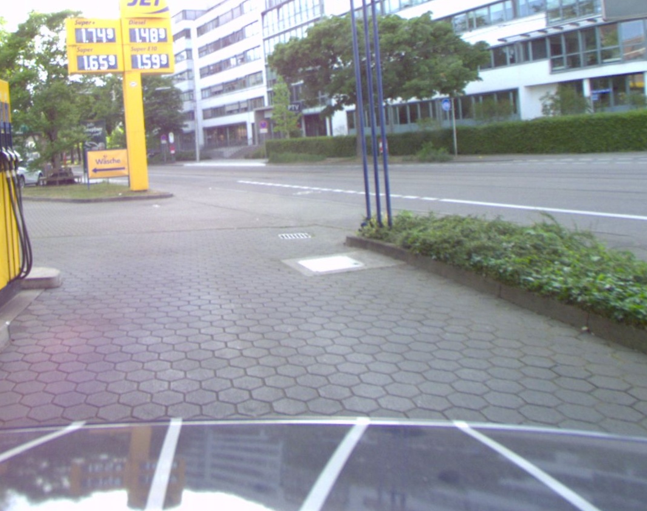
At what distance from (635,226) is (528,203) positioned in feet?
10.9

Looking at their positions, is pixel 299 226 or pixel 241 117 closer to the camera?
pixel 299 226

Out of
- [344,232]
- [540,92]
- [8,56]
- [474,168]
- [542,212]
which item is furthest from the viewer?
[540,92]

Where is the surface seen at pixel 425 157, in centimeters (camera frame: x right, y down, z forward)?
(531, -552, 3263)

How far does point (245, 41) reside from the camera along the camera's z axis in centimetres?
6635

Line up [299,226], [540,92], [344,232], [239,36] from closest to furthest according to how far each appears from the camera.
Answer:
[344,232], [299,226], [540,92], [239,36]

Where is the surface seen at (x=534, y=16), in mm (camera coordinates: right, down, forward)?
(13365, -15707, 38597)

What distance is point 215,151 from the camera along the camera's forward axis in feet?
226

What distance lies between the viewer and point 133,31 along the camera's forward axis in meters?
18.6

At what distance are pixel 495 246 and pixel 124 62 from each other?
53.1 feet

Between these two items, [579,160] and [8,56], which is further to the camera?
[579,160]

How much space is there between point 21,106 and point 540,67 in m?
32.8

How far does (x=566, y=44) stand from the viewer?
123ft

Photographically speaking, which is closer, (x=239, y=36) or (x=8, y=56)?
(x=8, y=56)

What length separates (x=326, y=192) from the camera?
64.8ft

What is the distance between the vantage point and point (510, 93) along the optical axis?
155 feet

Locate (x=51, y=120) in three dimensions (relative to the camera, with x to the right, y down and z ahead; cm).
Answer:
(-1397, -669, 2570)

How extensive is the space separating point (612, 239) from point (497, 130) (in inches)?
940

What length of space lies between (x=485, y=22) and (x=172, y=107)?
117 ft

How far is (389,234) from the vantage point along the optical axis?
8.58 metres

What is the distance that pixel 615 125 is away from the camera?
2870 centimetres

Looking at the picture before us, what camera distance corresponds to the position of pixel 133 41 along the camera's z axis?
61.0ft

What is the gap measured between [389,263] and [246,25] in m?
65.3
